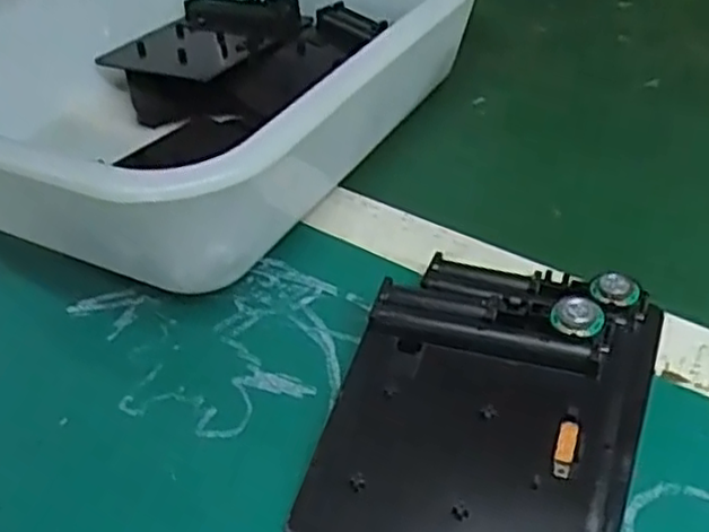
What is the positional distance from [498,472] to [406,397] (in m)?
0.050

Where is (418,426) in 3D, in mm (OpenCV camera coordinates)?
(26, 65, 315)

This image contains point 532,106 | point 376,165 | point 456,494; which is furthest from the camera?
point 532,106

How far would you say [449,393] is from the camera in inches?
12.70

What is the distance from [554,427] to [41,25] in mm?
448

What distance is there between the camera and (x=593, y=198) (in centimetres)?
46.0

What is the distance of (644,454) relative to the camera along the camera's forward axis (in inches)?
12.31

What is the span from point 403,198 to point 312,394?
156mm

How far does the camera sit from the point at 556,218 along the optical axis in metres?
0.444

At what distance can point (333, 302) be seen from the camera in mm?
395

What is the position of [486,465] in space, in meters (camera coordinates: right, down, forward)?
(0.050, 0.076, 0.298)

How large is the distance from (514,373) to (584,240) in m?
0.131

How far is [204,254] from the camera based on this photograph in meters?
0.363

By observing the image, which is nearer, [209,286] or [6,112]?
[209,286]

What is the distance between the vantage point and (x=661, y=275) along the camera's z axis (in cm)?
40.9

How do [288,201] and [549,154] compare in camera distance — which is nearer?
[288,201]

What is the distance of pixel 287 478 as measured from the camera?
31.3cm

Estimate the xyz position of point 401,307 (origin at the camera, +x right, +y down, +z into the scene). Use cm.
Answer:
(2.1, 1.9, 34.9)

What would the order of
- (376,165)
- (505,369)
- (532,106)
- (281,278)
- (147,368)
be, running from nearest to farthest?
(505,369), (147,368), (281,278), (376,165), (532,106)

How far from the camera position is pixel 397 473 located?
301mm

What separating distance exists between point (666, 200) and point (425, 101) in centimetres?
17.0

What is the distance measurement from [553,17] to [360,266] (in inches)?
12.74

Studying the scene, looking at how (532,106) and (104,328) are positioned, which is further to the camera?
(532,106)
